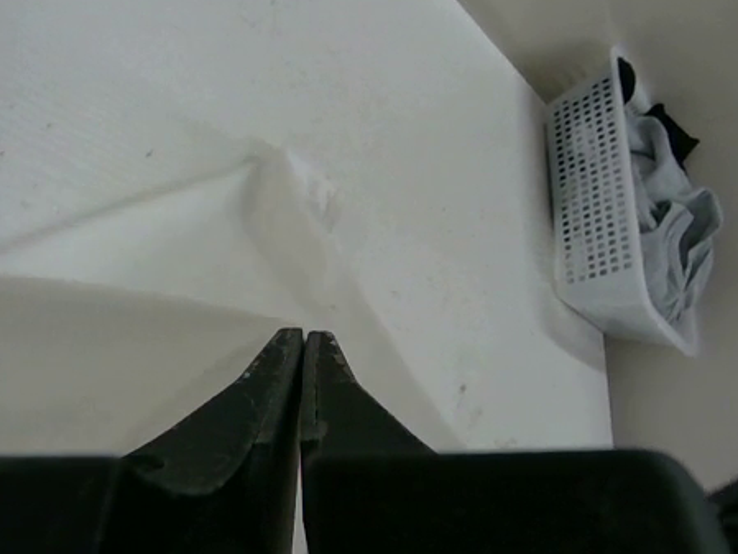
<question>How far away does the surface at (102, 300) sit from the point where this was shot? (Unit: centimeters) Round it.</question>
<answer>30</answer>
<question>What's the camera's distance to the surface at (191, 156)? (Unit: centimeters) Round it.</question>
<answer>36</answer>
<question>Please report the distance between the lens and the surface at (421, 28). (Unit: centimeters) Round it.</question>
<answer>62</answer>
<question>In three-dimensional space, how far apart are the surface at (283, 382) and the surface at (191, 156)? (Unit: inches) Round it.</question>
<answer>11</answer>
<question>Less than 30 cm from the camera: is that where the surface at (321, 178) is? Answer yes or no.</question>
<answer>no</answer>
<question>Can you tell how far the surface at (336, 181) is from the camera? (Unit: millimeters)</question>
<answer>462</answer>
